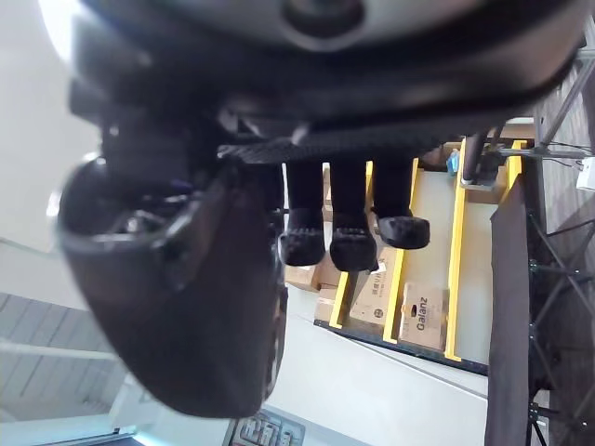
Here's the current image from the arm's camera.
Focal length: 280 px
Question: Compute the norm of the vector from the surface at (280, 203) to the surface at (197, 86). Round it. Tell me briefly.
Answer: It's about 0.07 metres.

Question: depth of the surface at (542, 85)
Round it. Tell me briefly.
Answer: It's roughly 0.05 metres from the lens.

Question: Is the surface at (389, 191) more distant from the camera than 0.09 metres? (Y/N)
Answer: Y

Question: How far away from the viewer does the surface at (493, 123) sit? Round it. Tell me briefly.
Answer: 0.05 metres.

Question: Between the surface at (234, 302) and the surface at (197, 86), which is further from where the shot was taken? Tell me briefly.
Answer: The farther one is the surface at (234, 302).

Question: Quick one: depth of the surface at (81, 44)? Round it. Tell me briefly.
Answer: Roughly 0.04 metres.

